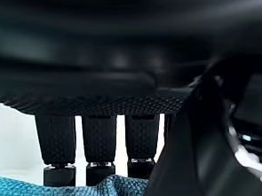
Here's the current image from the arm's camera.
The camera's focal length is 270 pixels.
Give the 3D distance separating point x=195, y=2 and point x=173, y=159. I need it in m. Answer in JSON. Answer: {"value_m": 0.042}
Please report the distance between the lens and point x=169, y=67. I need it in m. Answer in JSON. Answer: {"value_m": 0.072}
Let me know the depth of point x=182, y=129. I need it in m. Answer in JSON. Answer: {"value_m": 0.078}
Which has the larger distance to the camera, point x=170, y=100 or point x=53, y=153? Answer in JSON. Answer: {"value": "point x=53, y=153"}
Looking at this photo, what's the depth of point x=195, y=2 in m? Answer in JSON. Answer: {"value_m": 0.056}
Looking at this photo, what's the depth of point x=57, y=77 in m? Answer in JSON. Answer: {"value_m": 0.069}
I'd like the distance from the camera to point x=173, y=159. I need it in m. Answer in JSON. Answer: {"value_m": 0.078}
